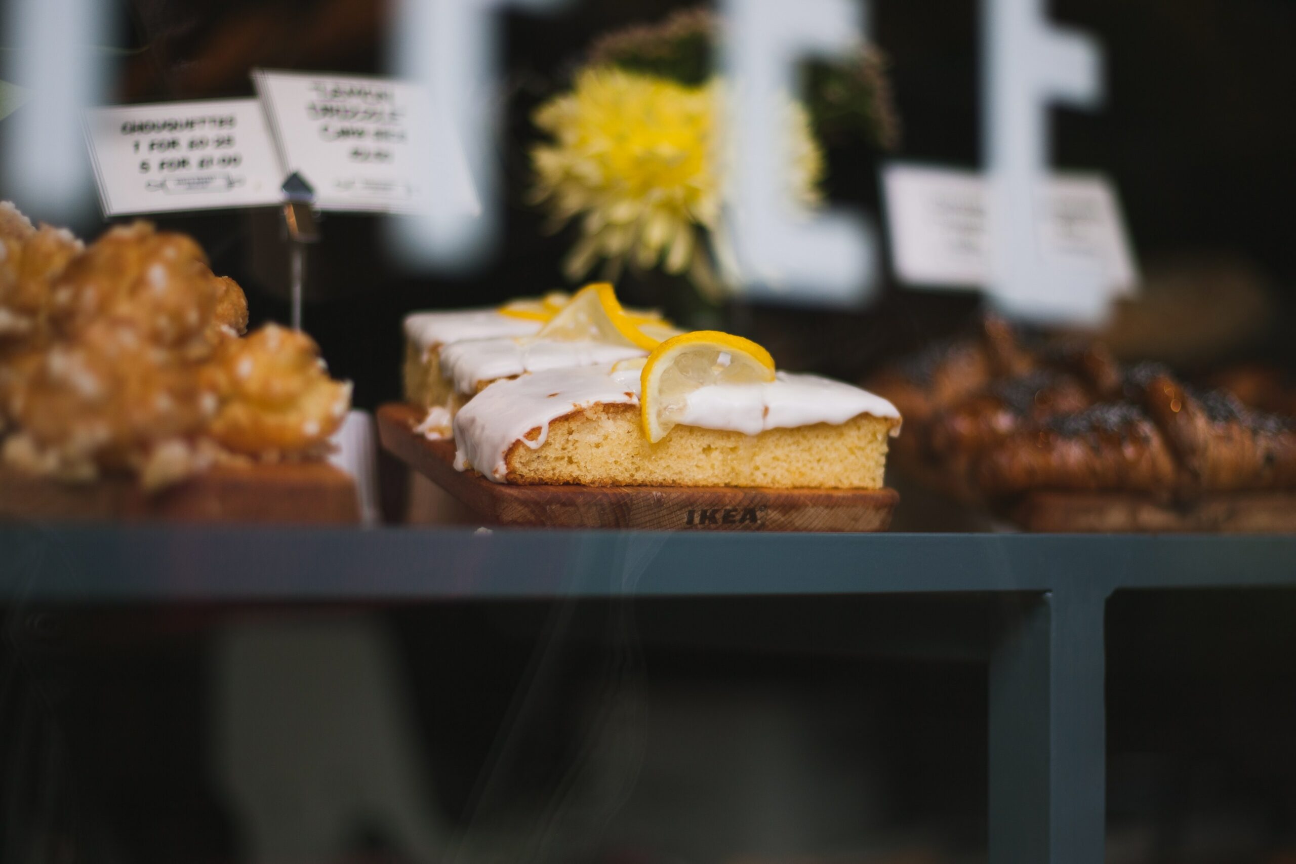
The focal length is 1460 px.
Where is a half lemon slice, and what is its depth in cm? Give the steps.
Pixel: (695, 373)
Endpoints: (639, 403), (756, 343)
Apparent size = sqrt((756 - 639)^2 + (403 - 343)^2) = 131 px
Physical size ≈ 4.3 cm
Distance = focal length * physical size / apparent size = 1460 * 4.3 / 131 = 47.9 cm
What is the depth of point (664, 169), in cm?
67.4
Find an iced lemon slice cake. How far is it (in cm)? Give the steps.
Pixel: (679, 425)
Endpoints: (454, 425), (897, 425)
Apparent size = 897 - 454 = 443 px
Physical size ≈ 14.7 cm
Distance = focal length * physical size / apparent size = 1460 * 14.7 / 443 = 48.4 cm
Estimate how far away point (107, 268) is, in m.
0.396
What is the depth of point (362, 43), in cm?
66.4
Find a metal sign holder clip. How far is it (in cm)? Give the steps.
Pixel: (298, 235)
Endpoints: (298, 329), (299, 174)
Apparent size = sqrt((299 - 298)^2 + (329 - 174)^2) = 155 px
Physical size ≈ 5.9 cm
Distance = focal length * physical size / apparent size = 1460 * 5.9 / 155 = 55.6 cm
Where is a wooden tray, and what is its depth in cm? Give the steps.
Pixel: (635, 498)
Endpoints: (382, 443), (888, 525)
Apparent size = sqrt((888 - 382)^2 + (525 - 443)^2) = 513 px
Physical size ≈ 16.9 cm
Distance = focal length * physical size / apparent size = 1460 * 16.9 / 513 = 48.1 cm
